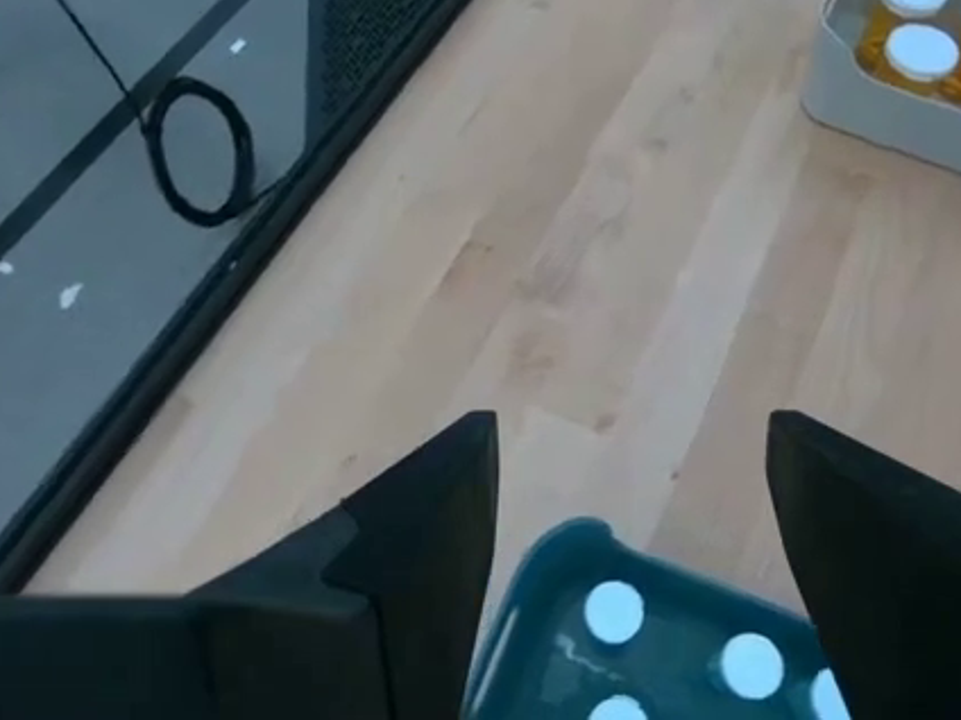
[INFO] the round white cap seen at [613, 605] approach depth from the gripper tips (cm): 16.9
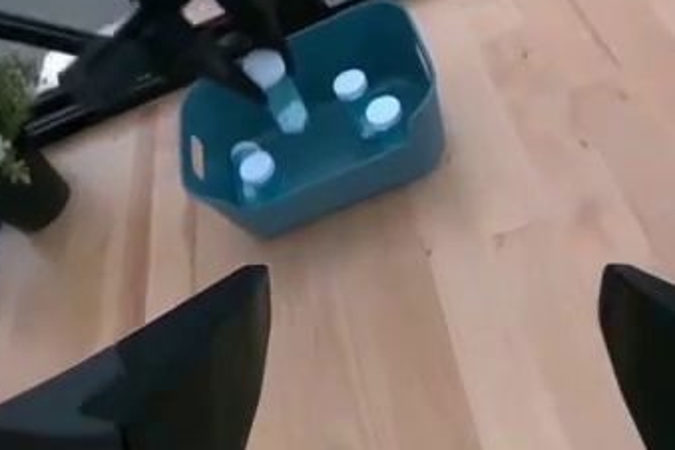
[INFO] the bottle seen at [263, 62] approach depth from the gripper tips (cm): 31.0
